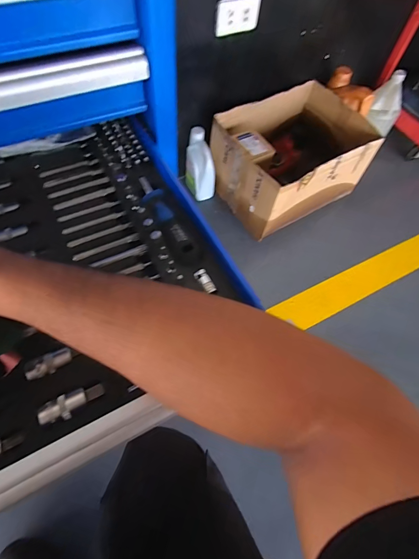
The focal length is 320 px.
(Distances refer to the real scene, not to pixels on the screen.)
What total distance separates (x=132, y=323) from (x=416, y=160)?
1552 millimetres

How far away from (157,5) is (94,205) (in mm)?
209

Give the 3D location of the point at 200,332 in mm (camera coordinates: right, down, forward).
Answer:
(-5, 32, 191)

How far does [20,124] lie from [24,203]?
8.6 cm

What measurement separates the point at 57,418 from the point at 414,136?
1.504 meters

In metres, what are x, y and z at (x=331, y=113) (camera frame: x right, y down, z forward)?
(0.429, -0.586, 1.130)

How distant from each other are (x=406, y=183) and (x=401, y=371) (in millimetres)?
753

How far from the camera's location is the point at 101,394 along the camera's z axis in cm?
27.4

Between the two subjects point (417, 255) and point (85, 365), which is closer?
point (85, 365)

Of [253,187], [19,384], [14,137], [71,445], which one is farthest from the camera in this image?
[253,187]

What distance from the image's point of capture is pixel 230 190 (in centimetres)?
109.8

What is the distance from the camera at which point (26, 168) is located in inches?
15.77

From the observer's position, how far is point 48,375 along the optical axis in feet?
0.917

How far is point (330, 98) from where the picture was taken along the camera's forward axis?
1.114 metres

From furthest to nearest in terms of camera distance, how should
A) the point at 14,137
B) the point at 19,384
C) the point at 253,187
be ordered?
the point at 253,187, the point at 14,137, the point at 19,384

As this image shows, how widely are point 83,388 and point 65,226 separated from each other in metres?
0.183

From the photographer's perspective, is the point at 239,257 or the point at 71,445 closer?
the point at 71,445

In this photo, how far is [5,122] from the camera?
34.4 cm

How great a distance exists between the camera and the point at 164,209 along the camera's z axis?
0.367 m

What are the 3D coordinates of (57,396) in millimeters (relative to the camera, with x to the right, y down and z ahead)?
(-130, 100, 269)

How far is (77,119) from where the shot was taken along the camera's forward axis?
0.385m

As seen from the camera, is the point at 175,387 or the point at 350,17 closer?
the point at 175,387

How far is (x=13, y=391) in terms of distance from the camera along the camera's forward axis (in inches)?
10.62
